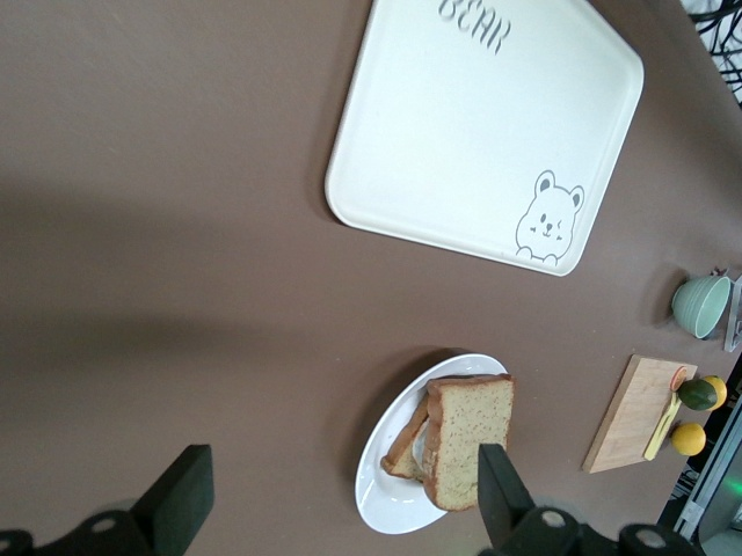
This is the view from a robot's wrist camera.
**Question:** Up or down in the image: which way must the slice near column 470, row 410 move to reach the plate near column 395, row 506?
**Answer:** down

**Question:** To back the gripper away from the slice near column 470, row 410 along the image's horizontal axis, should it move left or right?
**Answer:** left

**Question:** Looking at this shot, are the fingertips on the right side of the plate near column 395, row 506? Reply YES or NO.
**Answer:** NO

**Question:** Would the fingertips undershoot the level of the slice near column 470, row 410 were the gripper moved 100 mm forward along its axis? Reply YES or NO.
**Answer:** YES

